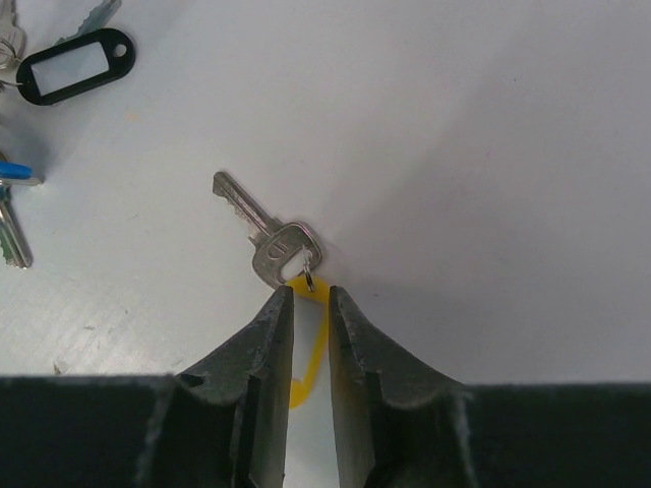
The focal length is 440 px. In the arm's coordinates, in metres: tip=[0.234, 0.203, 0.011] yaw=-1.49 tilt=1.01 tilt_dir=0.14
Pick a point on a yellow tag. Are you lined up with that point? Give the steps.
Yellow tag: at (310, 289)
Spot straight below the gripper: (312, 294)
Gap right in the picture ≈ -0.001 m
Gap up in the picture ≈ 0.002 m
Picture right, in the arm's axes = (cos(yaw), sin(yaw)) = (cos(-1.49), sin(-1.49)) = (0.081, -0.997)
Picture up, in the arm's axes = (-sin(yaw), cos(yaw)) = (0.997, 0.081)
Move = gap right · picture right + gap up · picture up = -0.001 · (0.081, -0.997) + 0.002 · (0.997, 0.081) = (0.002, 0.001) m
New position = tip + move = (0.234, 0.203) + (0.002, 0.001) = (0.236, 0.204) m
Distance to move = √(0.002² + 0.001²) = 0.002 m
Lined up (within 0.02 m)? 0.002 < 0.02, so yes
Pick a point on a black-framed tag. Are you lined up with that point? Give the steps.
Black-framed tag: at (77, 63)
Spot straight below the gripper: (312, 294)
Gap right in the picture ≈ -0.095 m
Gap up in the picture ≈ 0.093 m
Picture right, in the arm's axes = (cos(yaw), sin(yaw)) = (cos(-1.49), sin(-1.49)) = (0.081, -0.997)
Picture up, in the arm's axes = (-sin(yaw), cos(yaw)) = (0.997, 0.081)
Move = gap right · picture right + gap up · picture up = -0.095 · (0.081, -0.997) + 0.093 · (0.997, 0.081) = (0.085, 0.102) m
New position = tip + move = (0.234, 0.203) + (0.085, 0.102) = (0.319, 0.305) m
Distance to move = √(0.085² + 0.102²) = 0.133 m
Lined up (within 0.02 m)? 0.133 ≥ 0.02, so no
